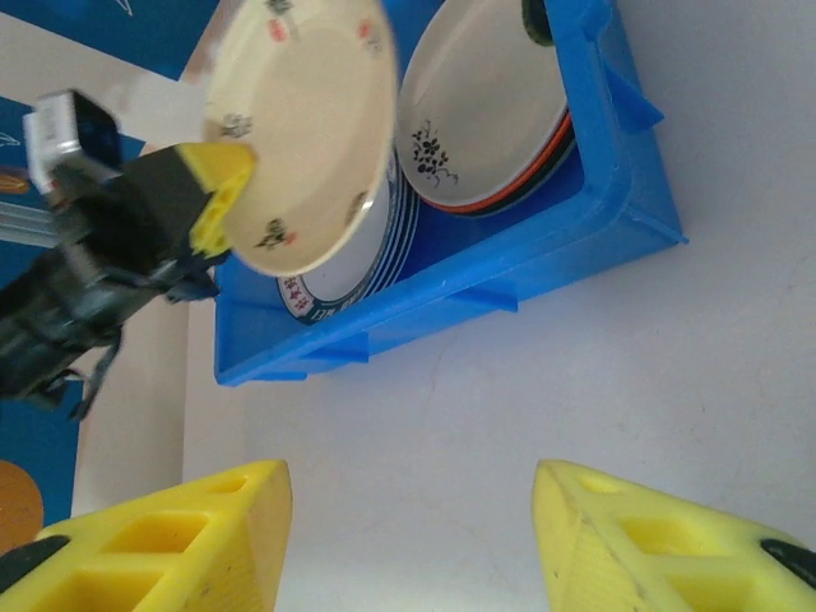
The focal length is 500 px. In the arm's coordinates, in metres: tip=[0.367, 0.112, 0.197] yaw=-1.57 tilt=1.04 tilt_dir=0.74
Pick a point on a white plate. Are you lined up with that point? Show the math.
White plate: pixel (304, 83)
Going straight down, the gripper lands at: (740, 450)
Offset right in the image ≈ -0.139 m
Offset up in the image ≈ 0.186 m
Image right, in the arm's axes = (cos(yaw), sin(yaw)) = (cos(-1.57), sin(-1.57)) = (0.001, -1.000)
Image up, in the arm's axes = (-sin(yaw), cos(yaw)) = (1.000, 0.001)
Move = offset right × image right + offset up × image up = -0.139 × (0.001, -1.000) + 0.186 × (1.000, 0.001) = (0.186, 0.139) m
New position = tip + move = (0.367, 0.112) + (0.186, 0.139) = (0.553, 0.251) m
Distance to move = √(0.186² + 0.139²) = 0.232 m
Lined up (within 0.02 m)? 0.232 ≥ 0.02, so no
